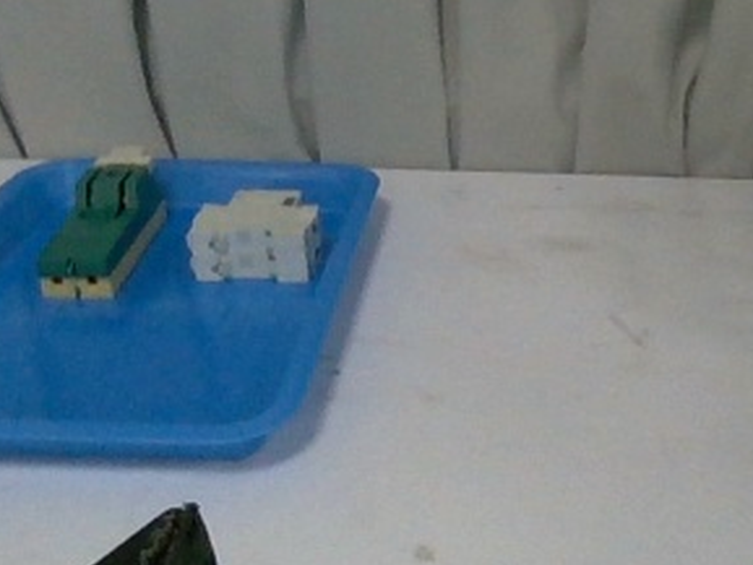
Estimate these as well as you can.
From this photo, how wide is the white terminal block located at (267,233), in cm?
8.1 centimetres
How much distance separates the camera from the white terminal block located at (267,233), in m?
0.644 metres
